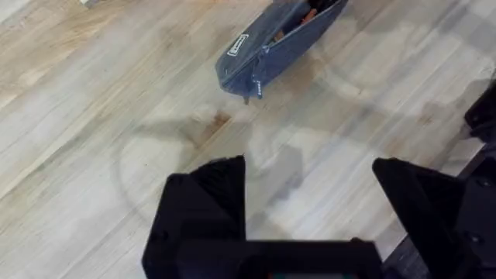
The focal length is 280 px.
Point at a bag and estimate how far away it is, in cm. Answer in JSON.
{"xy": [271, 46], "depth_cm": 36.2}
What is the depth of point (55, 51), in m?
0.409
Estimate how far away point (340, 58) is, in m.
0.481
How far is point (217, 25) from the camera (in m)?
0.448
